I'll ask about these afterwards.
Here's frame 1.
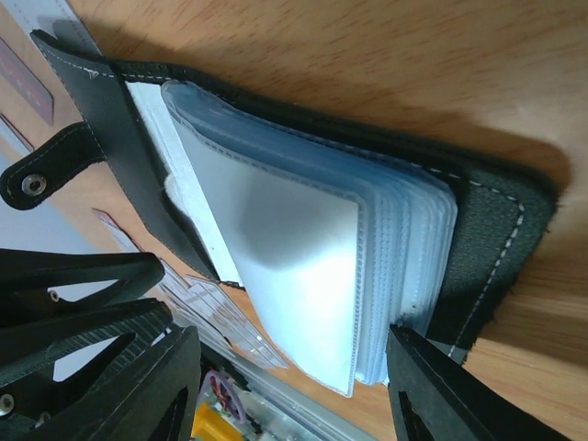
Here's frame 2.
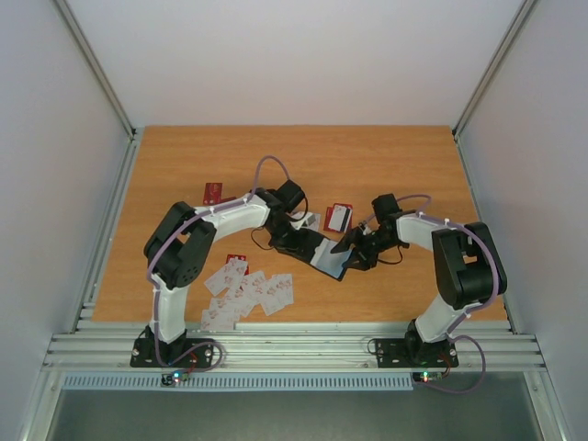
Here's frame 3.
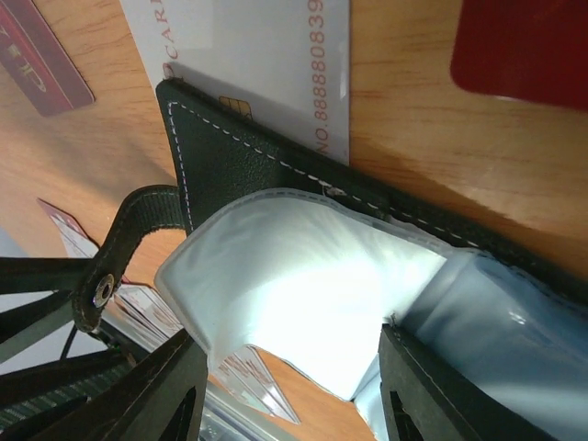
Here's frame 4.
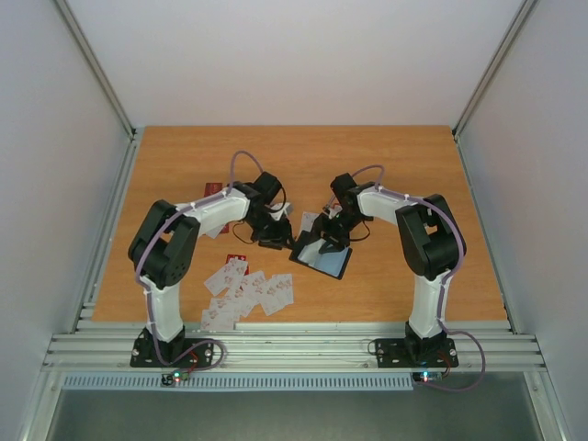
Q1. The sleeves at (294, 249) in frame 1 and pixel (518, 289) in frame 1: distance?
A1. about 4.5 cm

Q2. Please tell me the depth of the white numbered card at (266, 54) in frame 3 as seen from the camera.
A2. about 6.4 cm

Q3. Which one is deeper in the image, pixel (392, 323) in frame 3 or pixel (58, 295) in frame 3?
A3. pixel (58, 295) in frame 3

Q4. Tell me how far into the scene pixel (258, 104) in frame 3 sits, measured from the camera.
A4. about 7.3 cm

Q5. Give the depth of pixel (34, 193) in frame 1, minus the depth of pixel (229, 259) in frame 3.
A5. 5.7 cm

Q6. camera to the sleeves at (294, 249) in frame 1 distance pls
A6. about 8.0 cm

